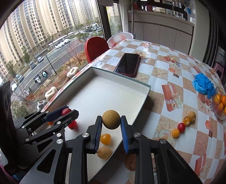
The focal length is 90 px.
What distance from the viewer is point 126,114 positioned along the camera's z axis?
0.198 m

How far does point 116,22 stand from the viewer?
4.027 feet

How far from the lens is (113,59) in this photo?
36.4 cm

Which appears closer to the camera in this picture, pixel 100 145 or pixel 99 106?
pixel 100 145

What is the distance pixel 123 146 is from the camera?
0.157 m

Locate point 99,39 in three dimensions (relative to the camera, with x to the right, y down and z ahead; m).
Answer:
(-0.137, -0.658, 0.839)

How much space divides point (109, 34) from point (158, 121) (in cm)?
138.9

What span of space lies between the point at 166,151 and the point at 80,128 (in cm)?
18.4

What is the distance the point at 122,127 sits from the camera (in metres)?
0.100

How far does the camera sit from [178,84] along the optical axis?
229 mm

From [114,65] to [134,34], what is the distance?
49.63 inches

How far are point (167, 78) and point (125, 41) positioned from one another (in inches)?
16.78

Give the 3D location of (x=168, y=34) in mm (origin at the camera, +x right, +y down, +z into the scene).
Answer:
(945, -1016, 905)

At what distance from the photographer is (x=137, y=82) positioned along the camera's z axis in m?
0.219

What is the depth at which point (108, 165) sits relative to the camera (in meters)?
0.135

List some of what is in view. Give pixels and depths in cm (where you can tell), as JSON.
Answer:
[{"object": "red chair", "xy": [96, 48], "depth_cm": 85.1}, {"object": "blue glove", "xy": [203, 85]}, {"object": "phone", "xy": [128, 65], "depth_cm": 31.0}, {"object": "yellow tomato", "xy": [105, 138], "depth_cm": 15.0}, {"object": "round tan longan", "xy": [111, 119], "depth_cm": 10.9}]

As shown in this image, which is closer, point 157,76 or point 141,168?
point 141,168

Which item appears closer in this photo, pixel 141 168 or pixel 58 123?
pixel 141 168
